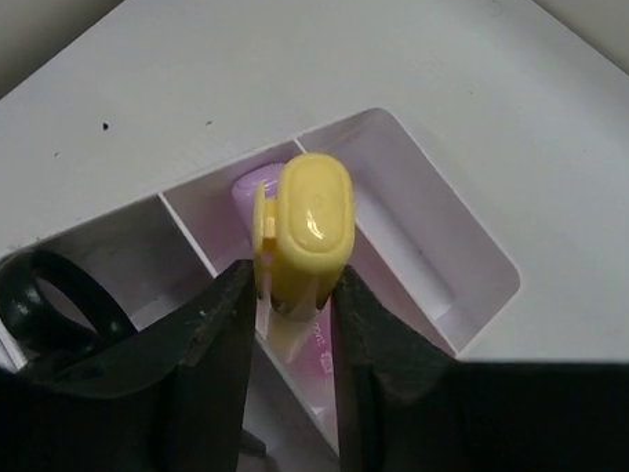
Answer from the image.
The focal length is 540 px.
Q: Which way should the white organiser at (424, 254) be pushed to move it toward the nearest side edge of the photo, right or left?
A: right
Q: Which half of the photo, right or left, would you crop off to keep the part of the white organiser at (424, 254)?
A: left
